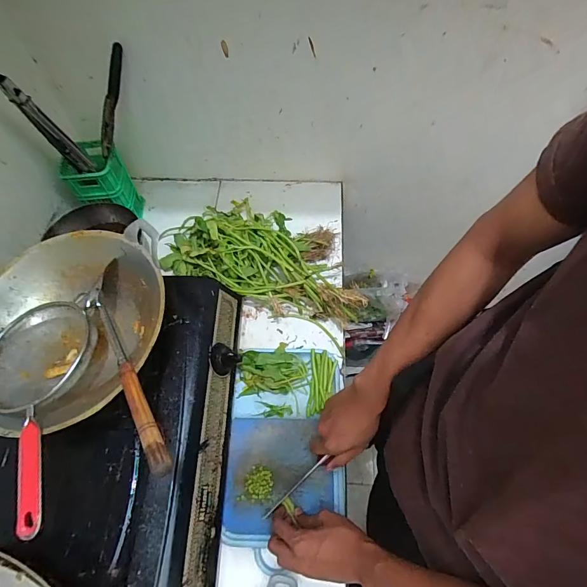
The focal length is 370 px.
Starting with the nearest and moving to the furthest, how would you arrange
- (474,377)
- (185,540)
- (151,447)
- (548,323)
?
(548,323) < (474,377) < (151,447) < (185,540)

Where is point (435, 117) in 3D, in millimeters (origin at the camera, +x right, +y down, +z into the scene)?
(295, -365, 772)

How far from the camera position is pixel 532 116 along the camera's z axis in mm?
756

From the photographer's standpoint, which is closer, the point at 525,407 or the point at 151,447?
the point at 525,407

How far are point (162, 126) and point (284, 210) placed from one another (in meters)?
0.331

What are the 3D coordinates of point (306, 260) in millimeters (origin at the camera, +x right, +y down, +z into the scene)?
(28, -71, 792)

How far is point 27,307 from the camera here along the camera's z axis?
584 mm

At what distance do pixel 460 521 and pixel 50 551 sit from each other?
1.605 ft

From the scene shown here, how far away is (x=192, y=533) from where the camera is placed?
49.9 centimetres

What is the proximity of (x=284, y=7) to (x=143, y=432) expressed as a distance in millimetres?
680

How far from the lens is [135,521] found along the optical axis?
48.4 cm

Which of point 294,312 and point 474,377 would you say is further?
point 294,312

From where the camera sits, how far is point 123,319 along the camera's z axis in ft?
1.928

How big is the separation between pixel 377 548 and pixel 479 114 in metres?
0.789

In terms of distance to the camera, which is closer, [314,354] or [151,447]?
[151,447]

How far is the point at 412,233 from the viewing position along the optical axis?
107.8 cm

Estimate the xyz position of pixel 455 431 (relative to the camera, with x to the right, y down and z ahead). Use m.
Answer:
(0.150, 0.127, 0.344)

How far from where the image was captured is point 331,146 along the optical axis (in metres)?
0.841

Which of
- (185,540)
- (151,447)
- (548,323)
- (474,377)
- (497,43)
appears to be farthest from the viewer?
(497,43)

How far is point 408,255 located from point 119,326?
33.96 inches

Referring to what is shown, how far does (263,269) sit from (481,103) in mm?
540

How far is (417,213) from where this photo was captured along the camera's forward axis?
1.015 metres

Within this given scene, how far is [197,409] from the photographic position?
568 millimetres
